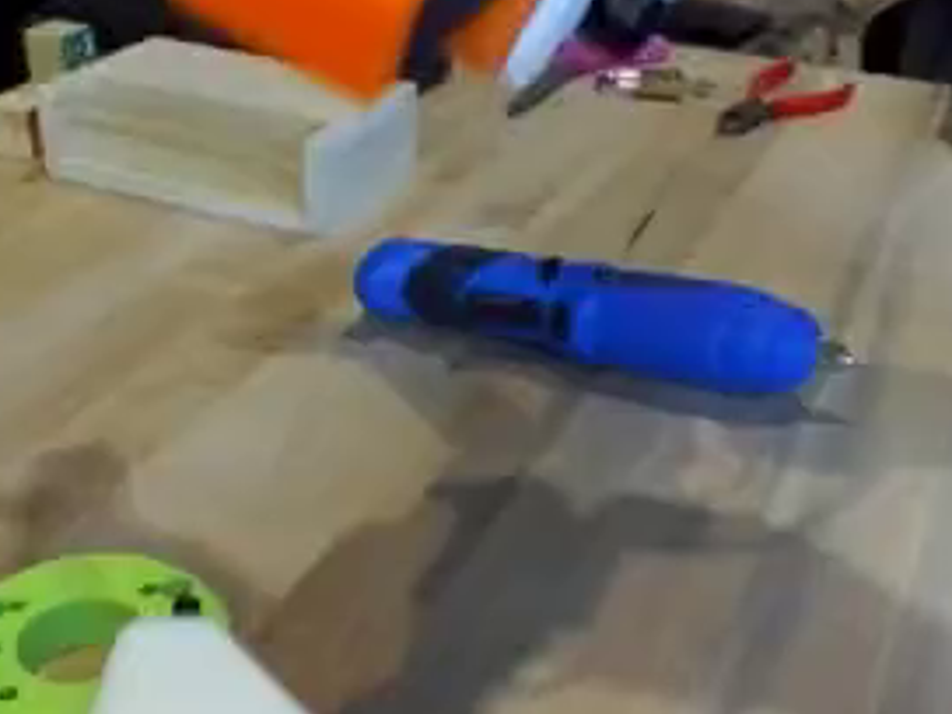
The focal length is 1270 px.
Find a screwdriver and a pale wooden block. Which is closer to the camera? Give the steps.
Screwdriver: pixel (687, 330), depth ≈ 52.5 cm
Pale wooden block: pixel (190, 124), depth ≈ 69.7 cm
Depths: 52.5 < 69.7
Closer to the camera: screwdriver
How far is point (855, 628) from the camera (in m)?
0.425
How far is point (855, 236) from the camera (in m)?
0.687
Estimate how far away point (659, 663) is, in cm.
40.9
